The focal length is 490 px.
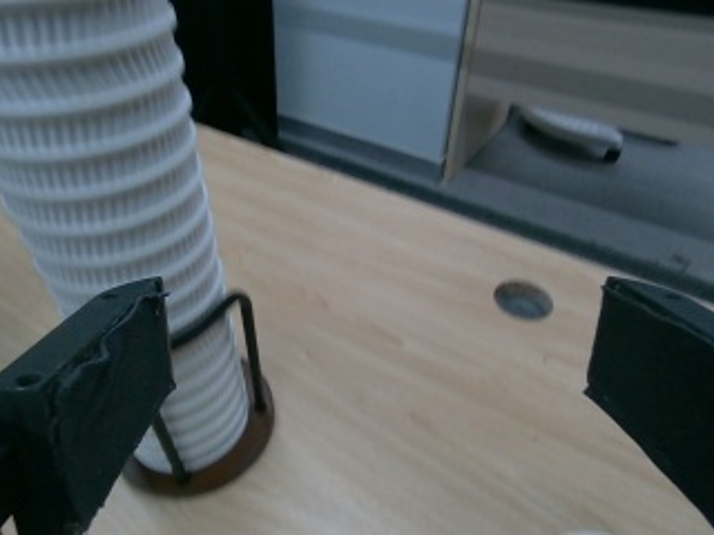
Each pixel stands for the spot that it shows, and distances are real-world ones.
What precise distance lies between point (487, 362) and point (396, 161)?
1516mm

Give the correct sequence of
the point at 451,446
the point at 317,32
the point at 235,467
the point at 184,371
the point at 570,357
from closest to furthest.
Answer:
the point at 184,371 → the point at 235,467 → the point at 451,446 → the point at 570,357 → the point at 317,32

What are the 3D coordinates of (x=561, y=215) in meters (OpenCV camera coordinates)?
(0.664, -0.171, 1.608)

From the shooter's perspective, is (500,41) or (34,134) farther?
(500,41)

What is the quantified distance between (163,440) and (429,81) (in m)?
1.538

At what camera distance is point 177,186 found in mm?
191

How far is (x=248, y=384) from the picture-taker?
13.09 inches

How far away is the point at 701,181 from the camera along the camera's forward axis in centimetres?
178.6

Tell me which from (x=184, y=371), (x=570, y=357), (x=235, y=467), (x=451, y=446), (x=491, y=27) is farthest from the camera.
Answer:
(x=491, y=27)

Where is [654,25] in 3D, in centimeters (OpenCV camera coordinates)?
(73.1, -59.5, 121.4)

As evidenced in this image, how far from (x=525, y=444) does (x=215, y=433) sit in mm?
197

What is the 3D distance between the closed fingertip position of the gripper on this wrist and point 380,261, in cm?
34.6

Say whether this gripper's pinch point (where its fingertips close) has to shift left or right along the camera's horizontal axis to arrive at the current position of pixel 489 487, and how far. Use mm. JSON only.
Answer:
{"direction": "right", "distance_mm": 77}

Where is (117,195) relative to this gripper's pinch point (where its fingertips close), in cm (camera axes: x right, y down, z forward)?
(-9.2, -3.3, 6.1)

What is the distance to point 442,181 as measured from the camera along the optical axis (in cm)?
176.1

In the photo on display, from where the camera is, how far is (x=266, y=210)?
0.521 m

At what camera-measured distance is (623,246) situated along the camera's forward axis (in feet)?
4.878

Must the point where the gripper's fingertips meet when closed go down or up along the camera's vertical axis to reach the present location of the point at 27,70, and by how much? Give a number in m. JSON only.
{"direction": "up", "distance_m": 0.068}

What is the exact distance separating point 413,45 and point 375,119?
0.976 ft

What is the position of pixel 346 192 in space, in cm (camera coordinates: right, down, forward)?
(-1.2, -8.5, 55.2)

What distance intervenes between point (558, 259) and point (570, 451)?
0.203 meters

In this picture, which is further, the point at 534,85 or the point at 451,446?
the point at 534,85

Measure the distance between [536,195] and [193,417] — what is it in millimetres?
1644

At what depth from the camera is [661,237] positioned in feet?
4.994

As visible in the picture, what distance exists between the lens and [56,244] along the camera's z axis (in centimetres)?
18.2

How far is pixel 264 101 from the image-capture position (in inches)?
65.05

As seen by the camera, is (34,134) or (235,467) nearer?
(34,134)
